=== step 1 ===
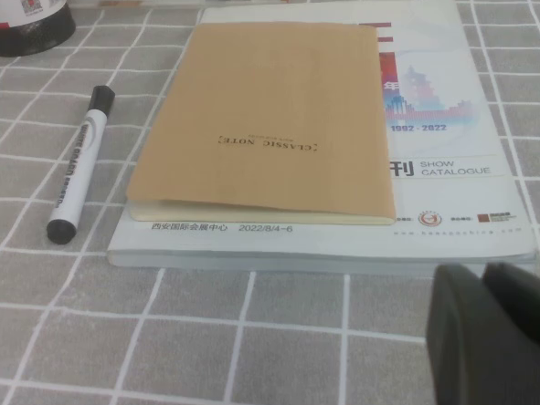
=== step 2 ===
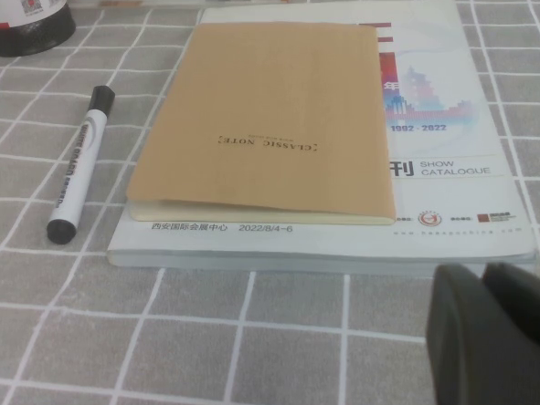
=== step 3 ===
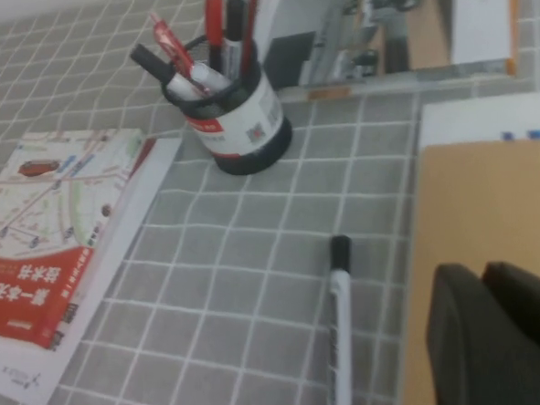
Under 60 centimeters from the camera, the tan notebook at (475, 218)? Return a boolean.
True
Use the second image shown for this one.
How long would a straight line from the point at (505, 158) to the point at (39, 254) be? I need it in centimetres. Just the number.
28.1
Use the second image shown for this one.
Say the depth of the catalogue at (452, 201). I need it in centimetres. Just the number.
30.2
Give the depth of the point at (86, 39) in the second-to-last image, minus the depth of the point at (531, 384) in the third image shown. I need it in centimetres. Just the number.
42.4
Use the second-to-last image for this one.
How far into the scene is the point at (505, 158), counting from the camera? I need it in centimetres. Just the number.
34.4
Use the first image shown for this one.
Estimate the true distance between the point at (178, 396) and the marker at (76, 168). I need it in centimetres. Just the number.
16.6
